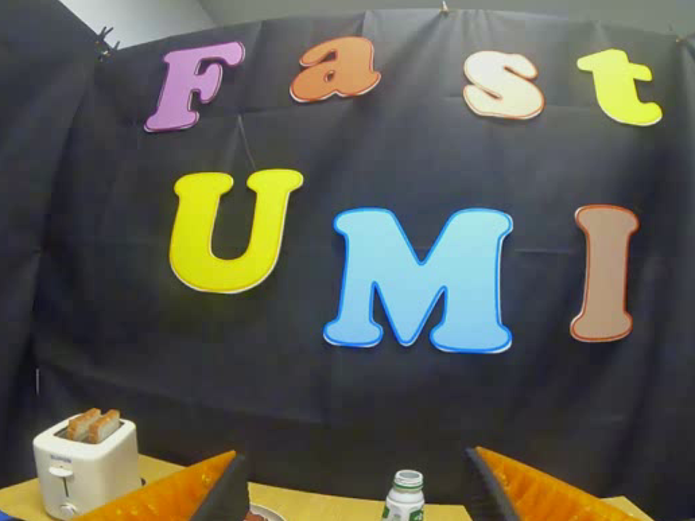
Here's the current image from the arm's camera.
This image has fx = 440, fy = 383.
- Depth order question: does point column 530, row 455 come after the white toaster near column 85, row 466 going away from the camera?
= yes
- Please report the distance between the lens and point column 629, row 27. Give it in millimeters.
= 886
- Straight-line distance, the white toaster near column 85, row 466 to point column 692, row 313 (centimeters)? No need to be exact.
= 115
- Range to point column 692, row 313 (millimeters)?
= 714
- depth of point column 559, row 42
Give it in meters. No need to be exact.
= 0.91
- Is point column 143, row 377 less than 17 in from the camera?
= no
